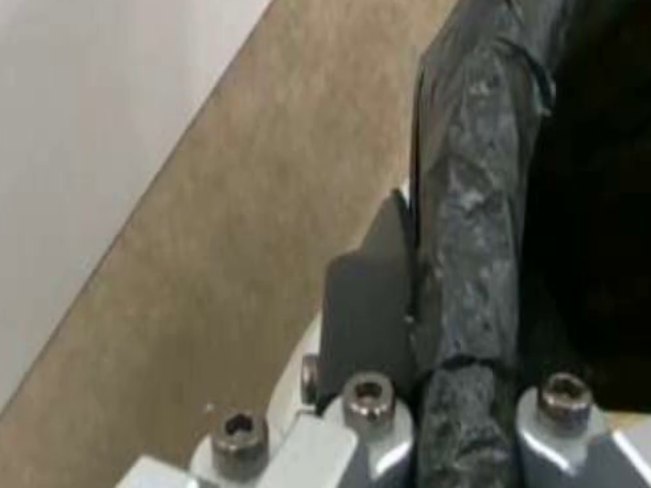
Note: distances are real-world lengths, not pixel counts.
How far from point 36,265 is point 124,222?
0.088 meters

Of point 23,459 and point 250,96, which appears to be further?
point 250,96

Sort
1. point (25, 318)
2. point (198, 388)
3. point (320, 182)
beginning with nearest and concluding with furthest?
point (25, 318) < point (198, 388) < point (320, 182)

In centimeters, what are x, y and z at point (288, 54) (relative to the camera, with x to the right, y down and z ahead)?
(-3.0, -11.8, 54.0)

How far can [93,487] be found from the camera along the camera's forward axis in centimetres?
41.8

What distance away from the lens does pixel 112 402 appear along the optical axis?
0.435m

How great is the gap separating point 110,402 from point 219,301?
8.8 centimetres

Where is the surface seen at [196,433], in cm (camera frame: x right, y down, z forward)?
(-8.5, 9.5, 43.5)

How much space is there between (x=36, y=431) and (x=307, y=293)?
0.190 metres

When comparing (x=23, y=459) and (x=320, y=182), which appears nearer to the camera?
(x=23, y=459)

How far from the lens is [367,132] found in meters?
0.525

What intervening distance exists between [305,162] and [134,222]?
0.434 feet

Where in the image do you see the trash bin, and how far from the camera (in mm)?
(486, 168), 110 mm

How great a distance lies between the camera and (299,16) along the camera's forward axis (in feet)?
1.812

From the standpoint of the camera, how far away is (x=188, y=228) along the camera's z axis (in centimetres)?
48.0

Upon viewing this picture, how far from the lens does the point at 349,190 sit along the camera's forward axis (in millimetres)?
506

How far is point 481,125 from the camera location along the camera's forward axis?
0.364 feet

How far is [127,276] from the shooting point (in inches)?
18.23
